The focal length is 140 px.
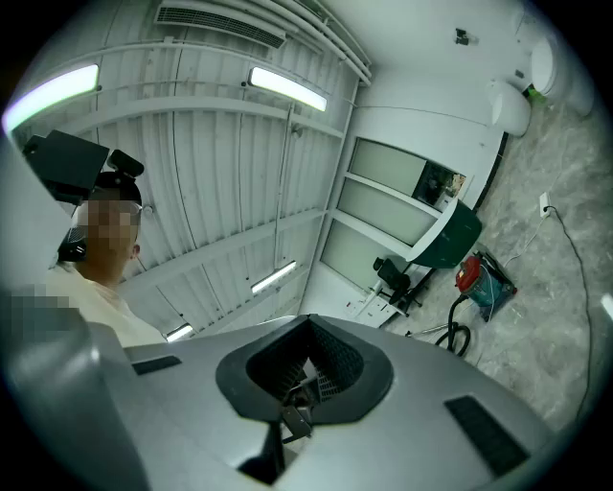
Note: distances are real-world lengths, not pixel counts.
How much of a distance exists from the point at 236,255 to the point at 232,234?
42.3cm

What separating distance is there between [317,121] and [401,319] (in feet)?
13.230

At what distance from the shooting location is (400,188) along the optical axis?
2431 mm

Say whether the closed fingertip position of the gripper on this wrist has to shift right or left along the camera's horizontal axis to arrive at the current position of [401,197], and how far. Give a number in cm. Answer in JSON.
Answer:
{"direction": "right", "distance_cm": 178.4}

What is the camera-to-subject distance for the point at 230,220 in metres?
1.923

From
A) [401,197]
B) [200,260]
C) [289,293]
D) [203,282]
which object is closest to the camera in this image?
[200,260]

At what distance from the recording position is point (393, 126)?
6.239 ft

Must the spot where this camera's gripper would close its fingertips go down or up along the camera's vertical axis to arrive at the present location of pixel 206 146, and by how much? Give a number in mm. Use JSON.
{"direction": "up", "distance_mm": 1120}

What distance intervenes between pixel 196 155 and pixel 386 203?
10.479 feet

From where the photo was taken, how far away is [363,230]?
314.4cm

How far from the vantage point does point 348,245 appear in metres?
3.745

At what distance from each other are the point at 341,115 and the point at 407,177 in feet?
5.761

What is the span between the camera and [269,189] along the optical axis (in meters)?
2.159

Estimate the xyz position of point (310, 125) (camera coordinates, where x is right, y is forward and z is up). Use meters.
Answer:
(0.057, 1.778, 1.790)

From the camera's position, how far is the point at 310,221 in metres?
3.539

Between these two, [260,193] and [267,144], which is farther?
[260,193]

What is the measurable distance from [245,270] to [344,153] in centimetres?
318.6

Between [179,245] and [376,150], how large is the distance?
12.124 ft

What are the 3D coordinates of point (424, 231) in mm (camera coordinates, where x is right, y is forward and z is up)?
(2311, 2384, 290)

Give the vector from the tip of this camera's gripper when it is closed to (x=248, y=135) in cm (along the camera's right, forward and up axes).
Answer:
(-70.2, 133.7, 139.8)

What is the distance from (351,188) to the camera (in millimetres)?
3086

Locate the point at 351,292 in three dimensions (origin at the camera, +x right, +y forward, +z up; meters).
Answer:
(1.295, 3.967, -1.341)

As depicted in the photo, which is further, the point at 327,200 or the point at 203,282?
the point at 327,200

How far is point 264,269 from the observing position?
3.128 meters

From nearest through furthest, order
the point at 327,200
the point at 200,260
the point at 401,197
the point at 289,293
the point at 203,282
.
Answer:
1. the point at 200,260
2. the point at 203,282
3. the point at 401,197
4. the point at 327,200
5. the point at 289,293

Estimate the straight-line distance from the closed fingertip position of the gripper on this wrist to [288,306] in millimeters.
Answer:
5697

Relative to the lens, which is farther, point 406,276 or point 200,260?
point 406,276
